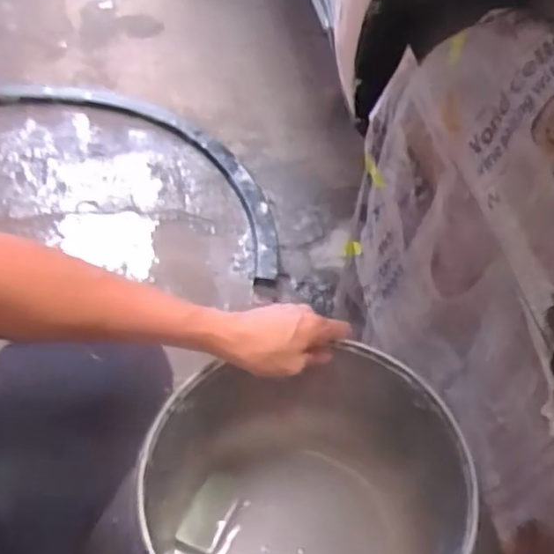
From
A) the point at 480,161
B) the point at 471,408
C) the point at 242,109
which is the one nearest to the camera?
the point at 480,161

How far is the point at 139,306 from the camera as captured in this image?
0.543 m

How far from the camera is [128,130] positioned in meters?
1.341

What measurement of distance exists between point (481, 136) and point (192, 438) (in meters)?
0.424

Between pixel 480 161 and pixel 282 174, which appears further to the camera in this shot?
pixel 282 174

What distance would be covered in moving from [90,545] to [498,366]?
59.8cm

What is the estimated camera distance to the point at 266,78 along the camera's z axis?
60.34 inches

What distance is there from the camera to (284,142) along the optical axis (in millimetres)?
1368

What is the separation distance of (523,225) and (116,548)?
676 millimetres

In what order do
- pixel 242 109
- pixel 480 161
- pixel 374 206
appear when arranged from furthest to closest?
pixel 242 109, pixel 374 206, pixel 480 161

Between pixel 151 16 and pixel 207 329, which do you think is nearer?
pixel 207 329

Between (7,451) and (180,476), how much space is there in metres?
0.175

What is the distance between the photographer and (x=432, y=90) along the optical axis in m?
0.638

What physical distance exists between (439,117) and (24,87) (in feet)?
3.489

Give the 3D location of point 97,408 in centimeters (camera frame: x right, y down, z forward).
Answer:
(-19.3, 14.2, 69.2)

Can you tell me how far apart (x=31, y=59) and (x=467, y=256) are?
1.230 m

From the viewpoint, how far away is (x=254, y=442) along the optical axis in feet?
2.574

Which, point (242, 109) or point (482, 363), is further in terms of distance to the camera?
point (242, 109)

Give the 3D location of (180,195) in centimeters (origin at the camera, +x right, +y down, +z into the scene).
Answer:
(-18.5, -15.9, 125.1)

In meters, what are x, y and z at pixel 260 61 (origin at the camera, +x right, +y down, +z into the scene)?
(-0.038, -0.522, 1.557)

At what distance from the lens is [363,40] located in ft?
2.524

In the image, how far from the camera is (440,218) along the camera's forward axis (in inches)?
25.08

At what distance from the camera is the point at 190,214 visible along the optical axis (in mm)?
1229
